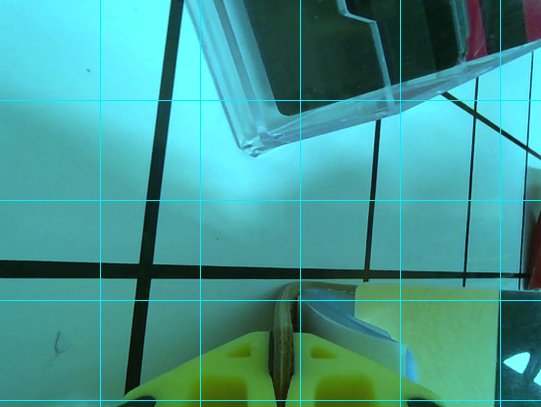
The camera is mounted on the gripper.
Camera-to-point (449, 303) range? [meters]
About 0.094 metres.
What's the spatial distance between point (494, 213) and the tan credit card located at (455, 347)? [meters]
About 0.202 metres.
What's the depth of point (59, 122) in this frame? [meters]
About 0.092 metres.
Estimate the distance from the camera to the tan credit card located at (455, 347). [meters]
About 0.093 metres.
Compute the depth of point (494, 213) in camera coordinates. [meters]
About 0.262 metres.
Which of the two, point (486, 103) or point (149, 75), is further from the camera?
Point (486, 103).
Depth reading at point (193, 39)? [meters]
About 0.115 metres.
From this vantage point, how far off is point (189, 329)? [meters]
About 0.114 metres.
